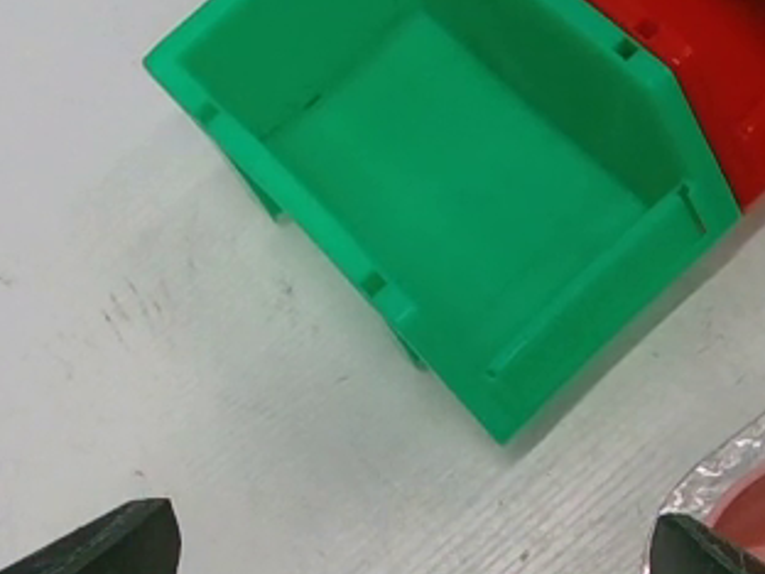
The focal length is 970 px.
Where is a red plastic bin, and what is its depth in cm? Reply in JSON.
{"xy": [731, 52], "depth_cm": 38.5}
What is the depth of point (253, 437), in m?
0.384
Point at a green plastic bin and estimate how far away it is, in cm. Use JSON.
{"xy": [503, 170], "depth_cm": 39.0}
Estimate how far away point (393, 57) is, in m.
0.410
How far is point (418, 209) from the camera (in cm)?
39.3
